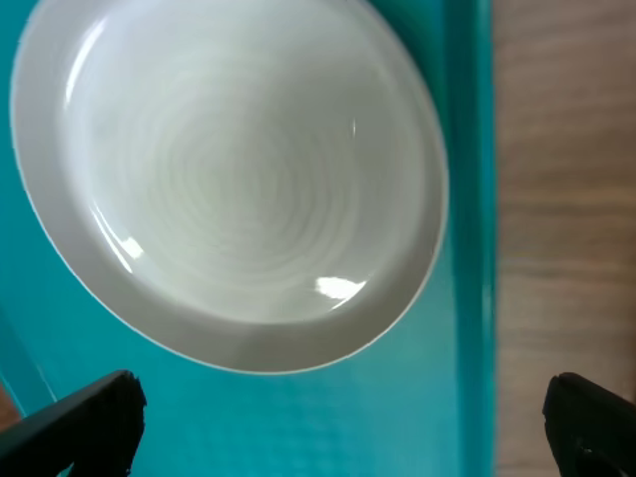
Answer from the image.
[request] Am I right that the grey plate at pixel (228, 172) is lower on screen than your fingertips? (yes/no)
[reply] no
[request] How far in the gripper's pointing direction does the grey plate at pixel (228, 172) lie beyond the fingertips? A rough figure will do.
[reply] about 11 centimetres
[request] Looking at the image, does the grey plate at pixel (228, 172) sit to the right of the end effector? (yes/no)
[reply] no
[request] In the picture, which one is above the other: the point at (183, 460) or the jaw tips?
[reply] the jaw tips
